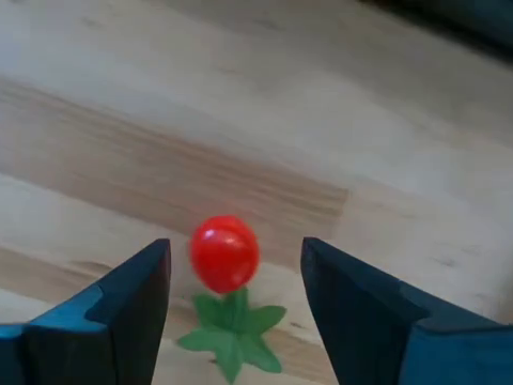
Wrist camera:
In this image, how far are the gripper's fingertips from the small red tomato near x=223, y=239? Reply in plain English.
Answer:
Measured from the fingertips, the small red tomato near x=223, y=239 is 13mm away.
